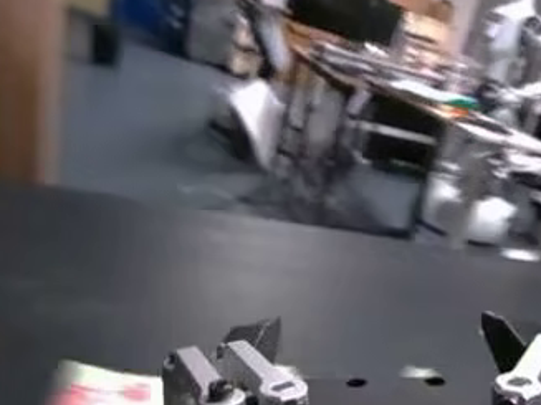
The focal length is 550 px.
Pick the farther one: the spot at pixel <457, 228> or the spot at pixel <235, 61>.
spot at pixel <235, 61>
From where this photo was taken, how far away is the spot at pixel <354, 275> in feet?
1.9
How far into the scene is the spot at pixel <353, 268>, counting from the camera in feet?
1.9
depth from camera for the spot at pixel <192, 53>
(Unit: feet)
20.6
